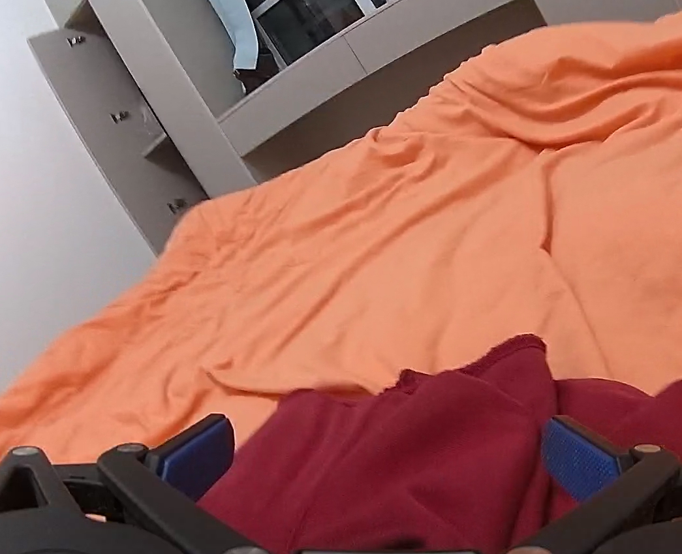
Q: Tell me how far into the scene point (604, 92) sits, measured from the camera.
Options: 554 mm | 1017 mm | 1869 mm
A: 554 mm
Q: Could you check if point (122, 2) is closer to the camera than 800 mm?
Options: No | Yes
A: No
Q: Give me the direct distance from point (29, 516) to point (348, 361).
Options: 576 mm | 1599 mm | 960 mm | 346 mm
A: 346 mm
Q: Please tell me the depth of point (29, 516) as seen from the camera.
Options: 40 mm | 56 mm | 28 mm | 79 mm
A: 56 mm
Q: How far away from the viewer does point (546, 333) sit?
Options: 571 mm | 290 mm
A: 290 mm
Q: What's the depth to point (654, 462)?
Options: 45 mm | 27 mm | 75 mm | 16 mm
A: 75 mm
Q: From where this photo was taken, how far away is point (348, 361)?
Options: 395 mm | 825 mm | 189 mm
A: 395 mm
